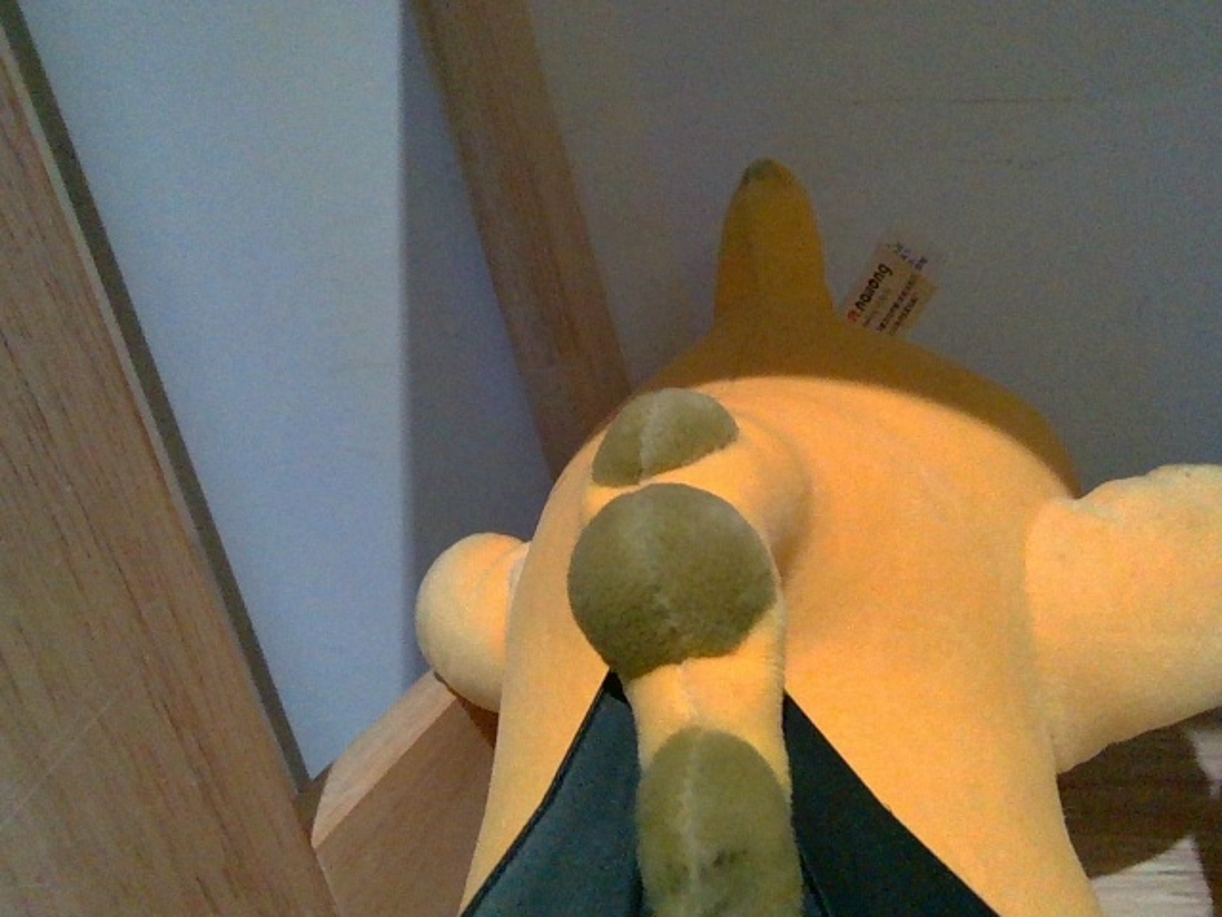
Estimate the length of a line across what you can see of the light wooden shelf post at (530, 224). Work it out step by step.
Actual span ≈ 4.0 cm
Endpoints: (482, 238), (581, 210)
Span in the image = √((581 − 482)² + (238 − 210)²) = 103 px
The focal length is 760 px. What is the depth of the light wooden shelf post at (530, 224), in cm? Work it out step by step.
Distance from the camera = focal length × actual span ÷ span in the image = 760 × 4.0 ÷ 103 = 29.5 cm
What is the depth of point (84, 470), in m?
0.113
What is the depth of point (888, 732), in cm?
9.5
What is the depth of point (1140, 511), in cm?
14.3
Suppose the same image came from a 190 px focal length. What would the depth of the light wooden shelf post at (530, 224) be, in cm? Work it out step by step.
Distance from the camera = focal length × actual span ÷ span in the image = 190 × 4.0 ÷ 103 = 7.4 cm
